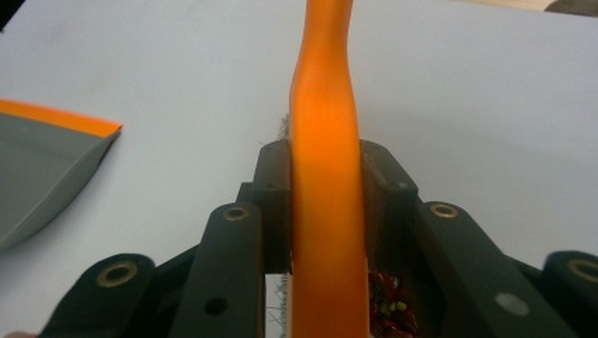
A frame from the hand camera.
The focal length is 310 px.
Okay, the point at (485,175) versus the point at (281,14): which one's closer to the camera? point at (485,175)
Between the point at (382,134) and the point at (554,238), which is at greater depth? point at (382,134)
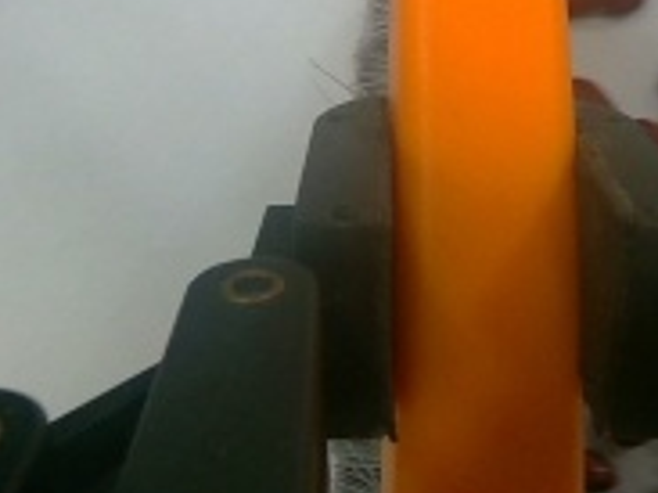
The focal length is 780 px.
Okay, the point at (649,170) versus the point at (293,152): which one's closer to the camera? point at (649,170)
Between the point at (584,62) and the point at (174,282), which is at greater depth? point at (174,282)
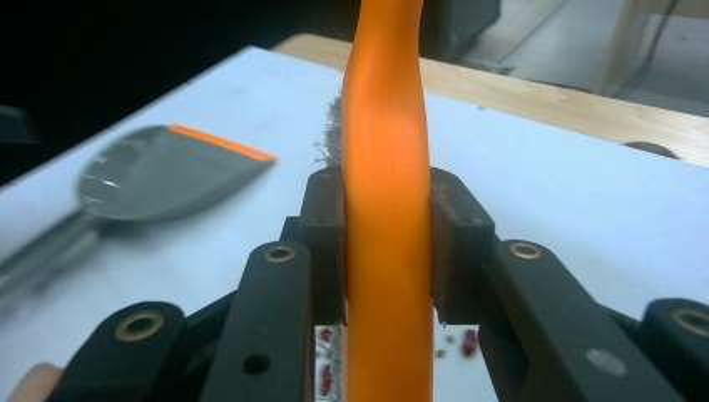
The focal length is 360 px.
Okay, the point at (435,190) versus the point at (622,116): which one's closer to the camera? point at (435,190)
Between the point at (689,163) and the point at (358,203), which is at greater depth? point at (689,163)
